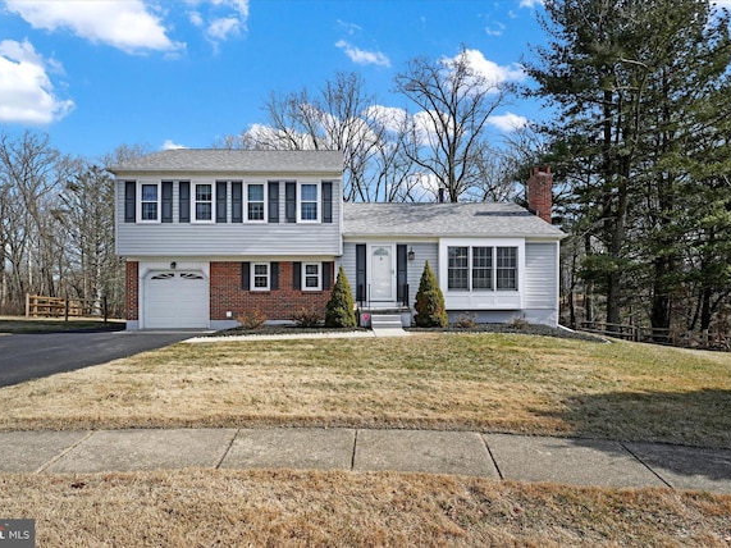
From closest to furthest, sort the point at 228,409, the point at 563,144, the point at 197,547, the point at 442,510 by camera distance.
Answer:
1. the point at 197,547
2. the point at 442,510
3. the point at 228,409
4. the point at 563,144

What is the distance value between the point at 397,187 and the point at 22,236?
87.4 feet

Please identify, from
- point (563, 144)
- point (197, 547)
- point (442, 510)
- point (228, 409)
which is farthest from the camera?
point (563, 144)

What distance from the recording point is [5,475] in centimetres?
398

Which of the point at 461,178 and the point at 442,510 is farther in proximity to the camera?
the point at 461,178

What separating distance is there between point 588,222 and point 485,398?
56.8 ft

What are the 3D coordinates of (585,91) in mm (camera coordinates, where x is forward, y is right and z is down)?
(21241, 9901, -8212)

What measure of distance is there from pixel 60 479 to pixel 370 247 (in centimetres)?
1389

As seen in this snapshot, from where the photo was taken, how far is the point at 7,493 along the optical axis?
3.63 meters

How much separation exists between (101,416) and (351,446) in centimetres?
314

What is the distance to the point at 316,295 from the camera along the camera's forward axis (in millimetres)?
16904

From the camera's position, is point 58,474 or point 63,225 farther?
point 63,225

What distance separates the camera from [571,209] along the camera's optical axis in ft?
78.4

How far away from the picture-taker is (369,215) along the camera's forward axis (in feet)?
62.3

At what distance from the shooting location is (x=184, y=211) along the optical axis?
54.1 ft

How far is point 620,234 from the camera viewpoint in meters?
21.5

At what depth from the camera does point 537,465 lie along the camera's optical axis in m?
4.46

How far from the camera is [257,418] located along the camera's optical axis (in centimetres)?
567

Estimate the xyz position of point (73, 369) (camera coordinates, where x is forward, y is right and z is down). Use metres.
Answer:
(8.81, -5.57, 1.82)

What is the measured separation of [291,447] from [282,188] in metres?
13.0

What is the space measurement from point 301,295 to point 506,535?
14085mm

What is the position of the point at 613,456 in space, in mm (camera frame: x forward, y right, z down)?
(4780, 2510, 1845)

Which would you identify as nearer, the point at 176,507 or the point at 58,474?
the point at 176,507
